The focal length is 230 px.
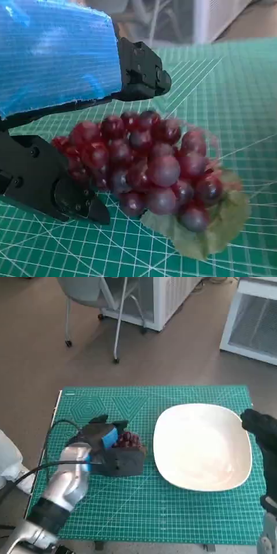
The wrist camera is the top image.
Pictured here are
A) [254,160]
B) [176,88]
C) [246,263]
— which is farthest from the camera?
[176,88]

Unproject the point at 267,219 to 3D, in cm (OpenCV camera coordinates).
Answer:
(8.2, 5.1, 14.7)

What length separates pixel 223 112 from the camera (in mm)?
224

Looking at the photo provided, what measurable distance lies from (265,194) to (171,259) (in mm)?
79

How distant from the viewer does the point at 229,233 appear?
0.140 metres

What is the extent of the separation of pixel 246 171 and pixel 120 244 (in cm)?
10.7

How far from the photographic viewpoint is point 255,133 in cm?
20.0

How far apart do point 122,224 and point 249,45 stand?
0.943 ft

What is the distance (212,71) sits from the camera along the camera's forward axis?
278mm

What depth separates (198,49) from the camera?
0.323 metres

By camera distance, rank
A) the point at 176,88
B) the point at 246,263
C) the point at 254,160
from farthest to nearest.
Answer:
the point at 176,88
the point at 254,160
the point at 246,263

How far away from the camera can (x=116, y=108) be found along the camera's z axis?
253mm

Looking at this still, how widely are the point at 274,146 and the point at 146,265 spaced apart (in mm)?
136

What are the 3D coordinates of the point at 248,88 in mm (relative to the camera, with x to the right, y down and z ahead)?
(115, -52, 244)

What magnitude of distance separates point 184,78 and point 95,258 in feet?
0.708

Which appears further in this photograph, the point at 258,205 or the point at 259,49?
the point at 259,49

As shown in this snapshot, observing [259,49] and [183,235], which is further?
[259,49]

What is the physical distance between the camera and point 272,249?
134 mm

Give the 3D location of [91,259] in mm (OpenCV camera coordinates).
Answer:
(-30, 77, 142)

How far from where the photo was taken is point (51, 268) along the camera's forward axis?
141mm

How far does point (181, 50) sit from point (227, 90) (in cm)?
11.6

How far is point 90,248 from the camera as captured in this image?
0.147 meters

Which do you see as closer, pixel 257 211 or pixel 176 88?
pixel 257 211
